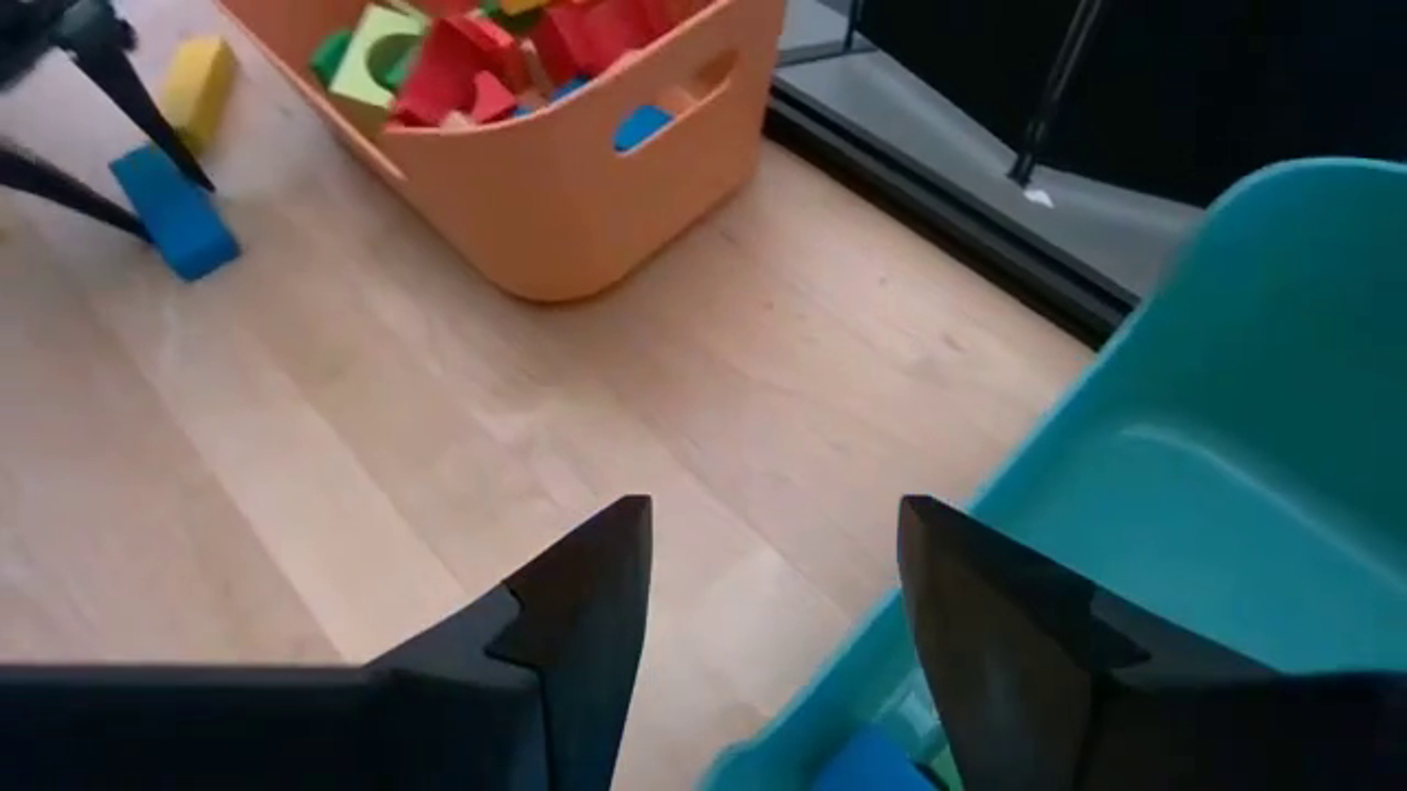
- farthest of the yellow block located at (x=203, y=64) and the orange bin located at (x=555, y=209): The yellow block.
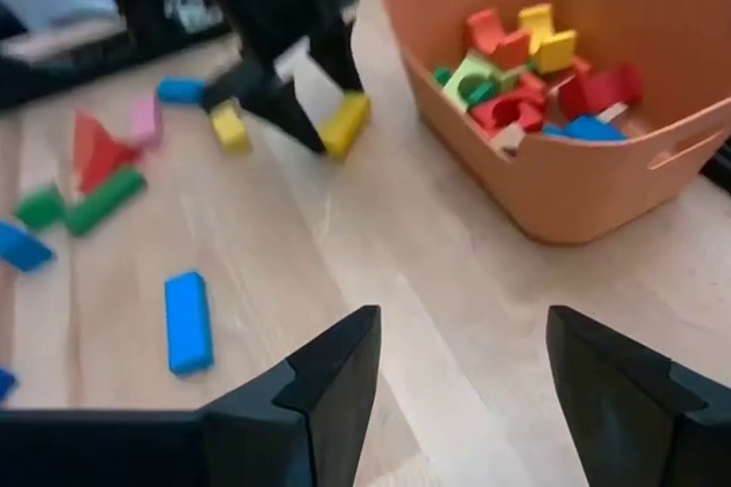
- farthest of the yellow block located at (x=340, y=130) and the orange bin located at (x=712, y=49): The yellow block.
